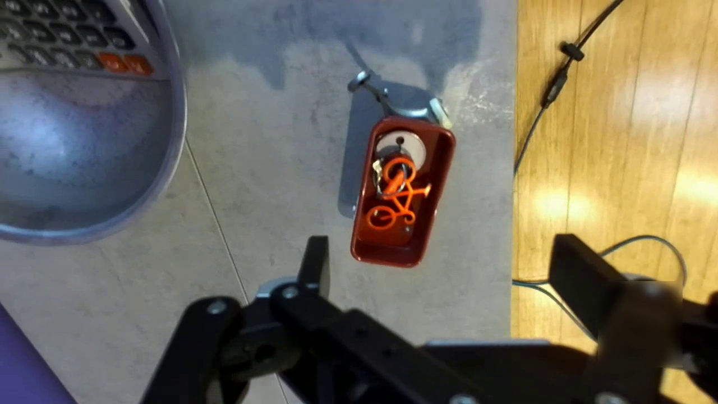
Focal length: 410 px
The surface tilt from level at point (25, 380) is 89°.
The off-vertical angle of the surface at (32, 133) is 55°.
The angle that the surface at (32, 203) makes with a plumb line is 17°.
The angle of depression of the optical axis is 62°.
